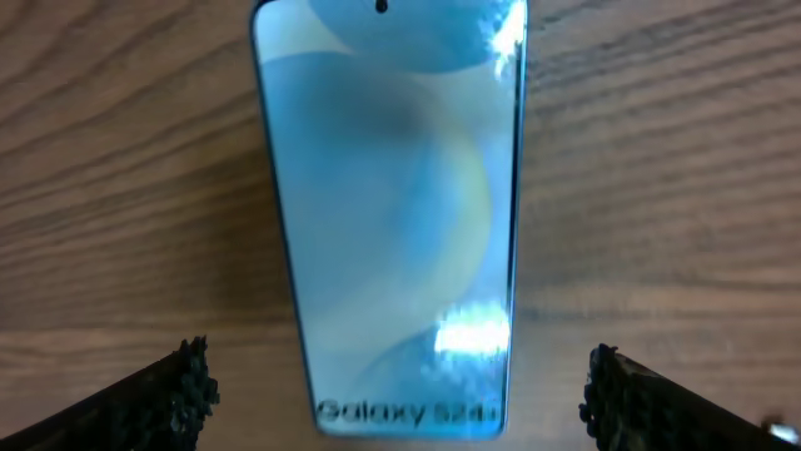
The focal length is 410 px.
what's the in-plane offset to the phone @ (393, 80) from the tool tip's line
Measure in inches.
Left by 0.1 in and up by 2.3 in

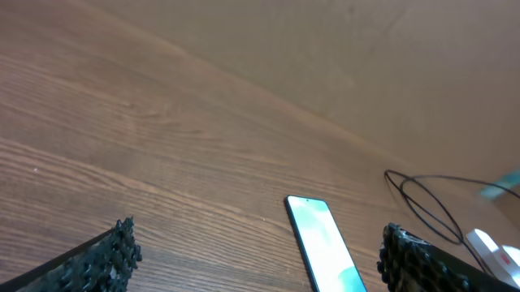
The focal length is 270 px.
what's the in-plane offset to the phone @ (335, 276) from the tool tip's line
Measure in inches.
Right by 3.4 in and down by 7.8 in

